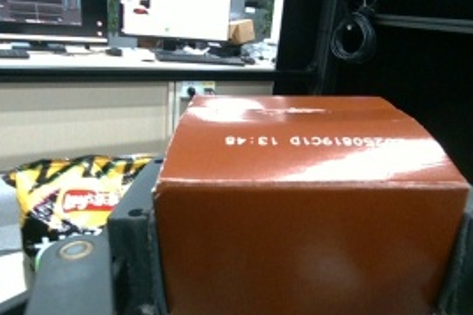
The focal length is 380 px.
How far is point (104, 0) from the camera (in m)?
1.78
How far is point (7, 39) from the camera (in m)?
1.66
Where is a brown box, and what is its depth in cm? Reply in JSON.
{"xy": [312, 190], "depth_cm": 6.8}
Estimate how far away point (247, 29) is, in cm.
221.5
